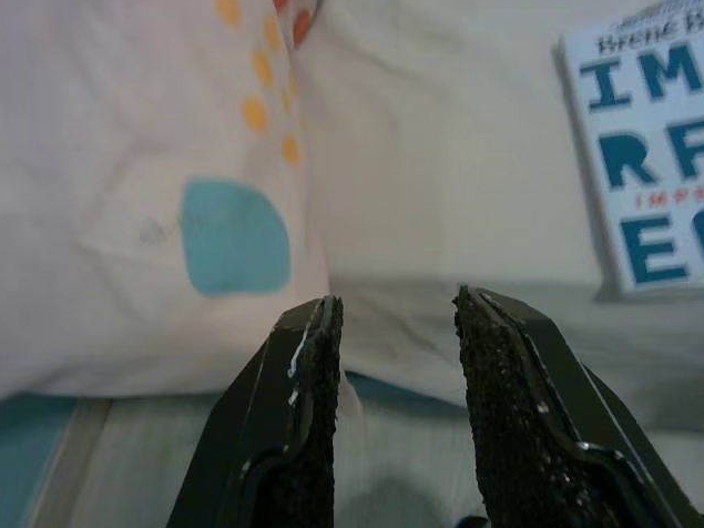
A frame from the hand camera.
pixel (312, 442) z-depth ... 7.0 centimetres
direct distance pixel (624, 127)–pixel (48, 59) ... 30.7 centimetres
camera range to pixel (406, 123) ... 32.4 centimetres
